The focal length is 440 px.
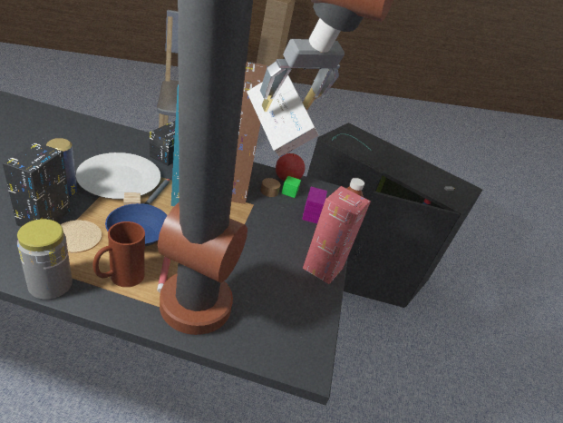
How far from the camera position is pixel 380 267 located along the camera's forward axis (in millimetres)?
2074

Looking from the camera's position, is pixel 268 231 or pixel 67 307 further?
pixel 268 231

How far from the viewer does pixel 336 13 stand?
69.8 centimetres

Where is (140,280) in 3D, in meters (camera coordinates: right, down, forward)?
(-0.283, 0.139, 0.865)

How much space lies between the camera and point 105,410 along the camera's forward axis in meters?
1.490

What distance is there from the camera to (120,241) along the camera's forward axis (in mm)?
855

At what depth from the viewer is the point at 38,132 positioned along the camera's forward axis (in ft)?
4.000

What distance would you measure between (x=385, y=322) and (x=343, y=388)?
453 mm

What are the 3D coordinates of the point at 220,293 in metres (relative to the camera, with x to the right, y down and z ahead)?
(-0.118, 0.159, 0.846)

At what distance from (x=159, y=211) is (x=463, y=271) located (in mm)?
2031

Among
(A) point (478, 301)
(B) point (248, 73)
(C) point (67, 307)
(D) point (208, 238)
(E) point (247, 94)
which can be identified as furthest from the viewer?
(A) point (478, 301)

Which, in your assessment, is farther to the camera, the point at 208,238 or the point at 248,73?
the point at 248,73

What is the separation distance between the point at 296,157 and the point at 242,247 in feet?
1.703

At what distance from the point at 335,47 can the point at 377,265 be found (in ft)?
4.660

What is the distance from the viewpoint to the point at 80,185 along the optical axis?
1.071 metres

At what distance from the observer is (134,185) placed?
1109 millimetres

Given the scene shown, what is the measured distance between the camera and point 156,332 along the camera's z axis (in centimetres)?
78.6
